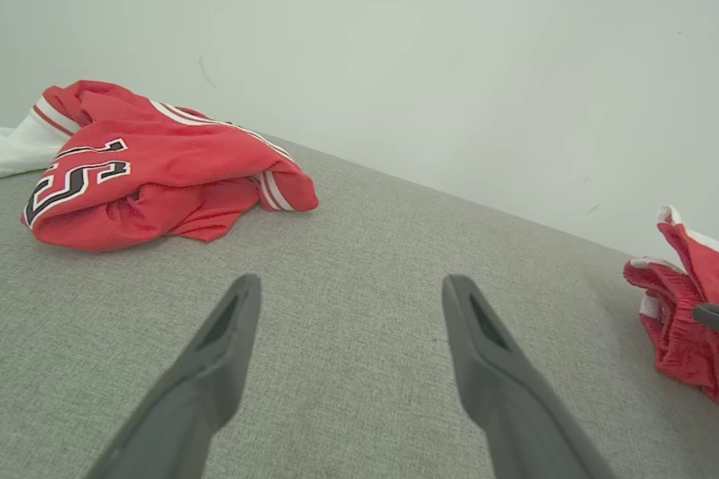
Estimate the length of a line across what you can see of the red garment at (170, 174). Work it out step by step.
True size ~ 16.3 cm
Edges: (53, 161), (313, 190)
Size in pixels = sqrt((313 - 53)**2 + (190 - 161)**2) = 262 px
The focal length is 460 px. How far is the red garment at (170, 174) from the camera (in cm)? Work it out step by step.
Distance = focal length * true size / size in pixels = 460 * 16.3 / 262 = 28.6 cm
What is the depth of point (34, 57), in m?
0.623
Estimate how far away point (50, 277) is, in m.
0.248
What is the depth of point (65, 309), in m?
0.233
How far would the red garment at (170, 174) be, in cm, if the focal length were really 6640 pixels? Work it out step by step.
Distance = focal length * true size / size in pixels = 6640 * 16.3 / 262 = 413.1 cm
